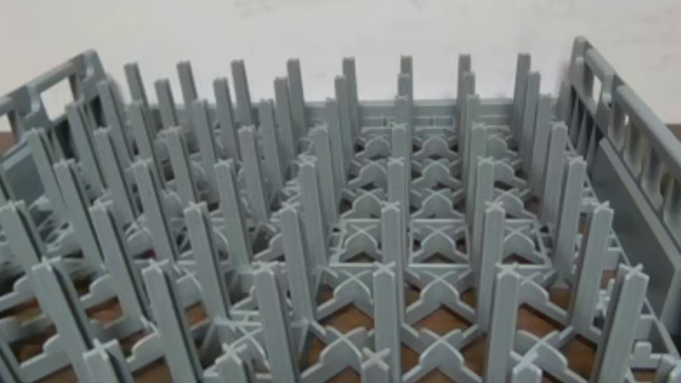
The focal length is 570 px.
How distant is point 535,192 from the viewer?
17.22 inches

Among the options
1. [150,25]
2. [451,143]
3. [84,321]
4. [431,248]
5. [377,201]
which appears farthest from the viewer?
[150,25]

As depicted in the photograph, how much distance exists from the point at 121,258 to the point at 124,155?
260mm

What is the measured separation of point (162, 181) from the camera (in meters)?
0.510

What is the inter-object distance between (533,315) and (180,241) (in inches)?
10.03

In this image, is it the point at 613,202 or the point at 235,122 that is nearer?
the point at 613,202

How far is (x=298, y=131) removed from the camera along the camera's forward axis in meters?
0.568

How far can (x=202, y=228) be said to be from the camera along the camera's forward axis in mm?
320

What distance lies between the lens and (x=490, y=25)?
54.9cm

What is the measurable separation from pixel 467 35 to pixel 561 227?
0.270 m

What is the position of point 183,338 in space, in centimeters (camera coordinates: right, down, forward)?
(-7.6, 7.2, 27.6)

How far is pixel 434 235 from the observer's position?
1.302ft

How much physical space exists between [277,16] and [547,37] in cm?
26.6

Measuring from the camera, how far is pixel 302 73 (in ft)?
1.956

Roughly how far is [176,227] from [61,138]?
7.15 inches

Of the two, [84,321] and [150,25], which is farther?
[150,25]

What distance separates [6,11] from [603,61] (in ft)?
1.915

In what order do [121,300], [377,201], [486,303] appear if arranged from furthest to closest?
[377,201], [121,300], [486,303]

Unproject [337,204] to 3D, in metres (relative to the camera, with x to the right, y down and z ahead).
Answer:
(-0.002, 0.010, 0.436)

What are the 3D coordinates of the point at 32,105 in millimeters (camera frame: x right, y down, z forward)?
(-258, -72, 490)

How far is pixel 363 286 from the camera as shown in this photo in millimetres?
349

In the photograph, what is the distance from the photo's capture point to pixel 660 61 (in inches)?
21.34

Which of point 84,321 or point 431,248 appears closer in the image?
point 84,321
